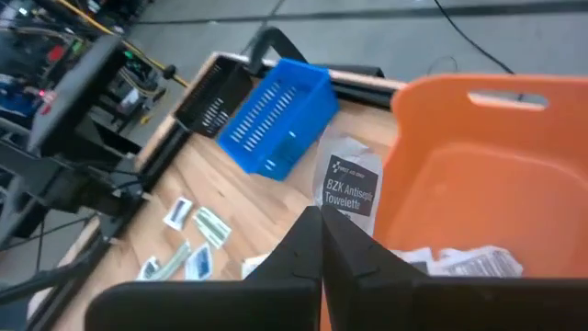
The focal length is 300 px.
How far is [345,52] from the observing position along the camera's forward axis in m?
1.821

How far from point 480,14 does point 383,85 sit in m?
1.413

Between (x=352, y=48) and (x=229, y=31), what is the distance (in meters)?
1.886

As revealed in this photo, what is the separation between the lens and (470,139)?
25.1cm

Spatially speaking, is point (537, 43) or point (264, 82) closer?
point (264, 82)

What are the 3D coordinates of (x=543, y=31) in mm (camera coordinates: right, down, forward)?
(976, -523, 1141)

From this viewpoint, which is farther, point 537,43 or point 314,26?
point 314,26

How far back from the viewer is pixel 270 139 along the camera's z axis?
43.3 cm

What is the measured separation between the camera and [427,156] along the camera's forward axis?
27.1cm

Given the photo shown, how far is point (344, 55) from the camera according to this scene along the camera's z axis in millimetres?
1817

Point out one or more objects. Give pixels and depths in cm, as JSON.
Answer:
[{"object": "orange bin", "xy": [514, 175], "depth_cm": 22.8}, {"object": "white packet", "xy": [351, 177], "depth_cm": 12.2}]

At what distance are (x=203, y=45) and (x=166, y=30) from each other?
1.718 m

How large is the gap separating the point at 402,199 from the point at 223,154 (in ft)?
1.053

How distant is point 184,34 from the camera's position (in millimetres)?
4123

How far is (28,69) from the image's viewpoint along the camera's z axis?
10.475ft

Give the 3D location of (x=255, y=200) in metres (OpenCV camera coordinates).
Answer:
(-0.048, 0.046, 0.400)

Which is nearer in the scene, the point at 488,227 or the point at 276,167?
the point at 488,227

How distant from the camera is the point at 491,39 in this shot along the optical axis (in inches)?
49.65
